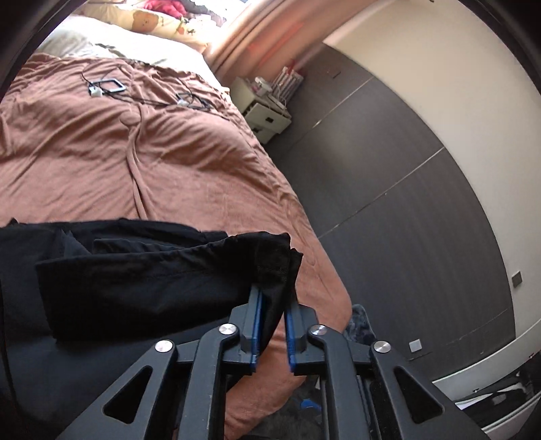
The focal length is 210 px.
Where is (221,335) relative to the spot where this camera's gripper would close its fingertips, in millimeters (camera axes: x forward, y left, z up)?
(-58, 19, -4)

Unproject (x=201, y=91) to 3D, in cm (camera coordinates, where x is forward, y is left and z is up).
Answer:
(57.5, 24.5, 50.8)

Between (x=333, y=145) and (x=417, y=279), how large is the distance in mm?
1019

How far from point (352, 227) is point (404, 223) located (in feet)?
1.111

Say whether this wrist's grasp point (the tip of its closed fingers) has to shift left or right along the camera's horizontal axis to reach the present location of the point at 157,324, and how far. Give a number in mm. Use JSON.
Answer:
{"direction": "left", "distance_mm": 116}

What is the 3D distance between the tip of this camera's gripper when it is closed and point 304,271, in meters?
0.376

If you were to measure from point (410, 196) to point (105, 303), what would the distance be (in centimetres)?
133.1

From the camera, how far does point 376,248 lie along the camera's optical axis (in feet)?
3.807

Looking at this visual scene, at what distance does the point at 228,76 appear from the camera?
115.5 centimetres

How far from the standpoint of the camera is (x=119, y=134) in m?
0.303

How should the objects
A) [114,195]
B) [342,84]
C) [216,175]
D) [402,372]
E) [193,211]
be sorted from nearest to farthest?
[402,372] < [114,195] < [193,211] < [216,175] < [342,84]

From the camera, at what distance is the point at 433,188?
35.80 inches

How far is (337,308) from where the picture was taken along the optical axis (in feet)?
1.663

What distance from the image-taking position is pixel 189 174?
0.407 meters

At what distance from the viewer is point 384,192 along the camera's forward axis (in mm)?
1102

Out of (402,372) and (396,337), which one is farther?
(396,337)

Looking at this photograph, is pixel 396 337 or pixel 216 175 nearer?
pixel 216 175

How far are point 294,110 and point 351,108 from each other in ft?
1.498

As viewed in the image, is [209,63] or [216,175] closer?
[216,175]

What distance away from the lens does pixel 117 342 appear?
0.501 ft

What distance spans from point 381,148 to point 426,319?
3.636ft

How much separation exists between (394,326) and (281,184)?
3.885 feet

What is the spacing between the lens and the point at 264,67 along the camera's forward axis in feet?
3.943

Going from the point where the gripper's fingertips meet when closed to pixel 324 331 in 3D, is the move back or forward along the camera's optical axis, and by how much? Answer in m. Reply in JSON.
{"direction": "back", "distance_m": 0.055}

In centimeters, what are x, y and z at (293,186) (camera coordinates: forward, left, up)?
(149.0, -16.2, 35.6)

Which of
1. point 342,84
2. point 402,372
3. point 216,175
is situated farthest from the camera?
point 342,84

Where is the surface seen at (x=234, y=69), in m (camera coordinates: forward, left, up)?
(1.128, 0.264, 1.187)
